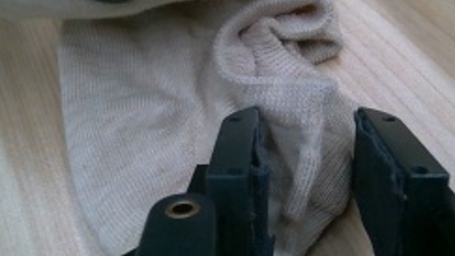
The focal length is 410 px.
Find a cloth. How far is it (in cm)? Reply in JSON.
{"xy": [197, 53], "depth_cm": 11.5}
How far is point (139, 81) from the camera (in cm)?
11.3
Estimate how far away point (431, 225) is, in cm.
6.5
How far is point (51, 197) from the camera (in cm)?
11.2
